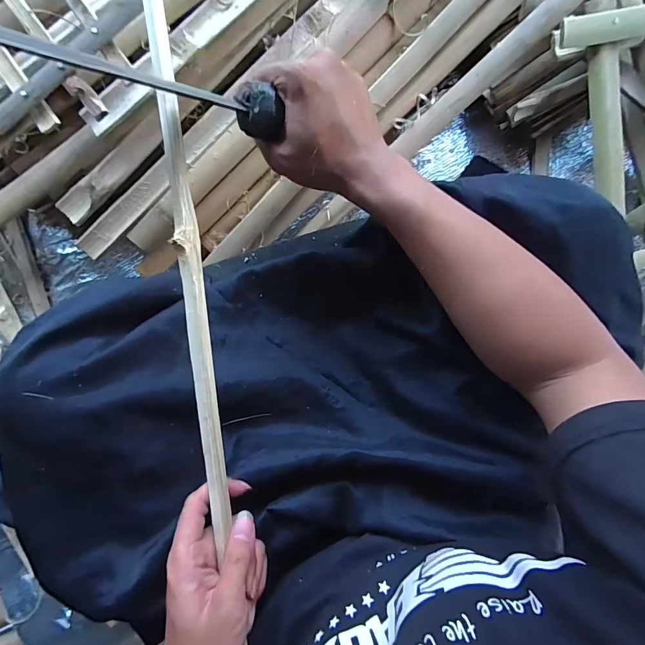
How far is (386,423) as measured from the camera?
1.216ft

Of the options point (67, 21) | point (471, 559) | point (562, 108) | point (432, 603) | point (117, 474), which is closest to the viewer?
point (432, 603)

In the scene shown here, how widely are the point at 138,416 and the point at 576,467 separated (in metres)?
0.35

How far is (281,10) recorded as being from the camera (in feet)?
1.34

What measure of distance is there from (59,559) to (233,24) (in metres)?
0.57

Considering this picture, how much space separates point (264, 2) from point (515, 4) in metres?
0.29

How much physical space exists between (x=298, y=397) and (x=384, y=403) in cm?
9.1

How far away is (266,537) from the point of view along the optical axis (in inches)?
13.10

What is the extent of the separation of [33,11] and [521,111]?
53.8cm

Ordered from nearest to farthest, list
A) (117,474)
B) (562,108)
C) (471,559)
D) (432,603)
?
(432,603) → (471,559) → (117,474) → (562,108)

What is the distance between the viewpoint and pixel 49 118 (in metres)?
0.38

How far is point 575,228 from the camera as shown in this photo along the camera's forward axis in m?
0.30

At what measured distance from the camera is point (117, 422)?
1.087ft

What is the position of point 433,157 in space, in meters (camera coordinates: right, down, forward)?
(0.157, -0.231, 0.518)

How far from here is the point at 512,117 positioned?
1.478 ft

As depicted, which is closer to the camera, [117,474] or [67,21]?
[117,474]

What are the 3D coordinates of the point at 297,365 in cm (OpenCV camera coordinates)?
(-2.6, 4.7, 37.9)

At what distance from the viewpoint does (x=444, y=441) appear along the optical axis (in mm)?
351

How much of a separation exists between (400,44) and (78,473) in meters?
0.58

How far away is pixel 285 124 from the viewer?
277mm

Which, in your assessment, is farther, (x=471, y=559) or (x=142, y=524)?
(x=142, y=524)

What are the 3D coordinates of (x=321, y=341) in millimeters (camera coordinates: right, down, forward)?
(-1, 21, 389)

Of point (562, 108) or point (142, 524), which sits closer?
point (142, 524)
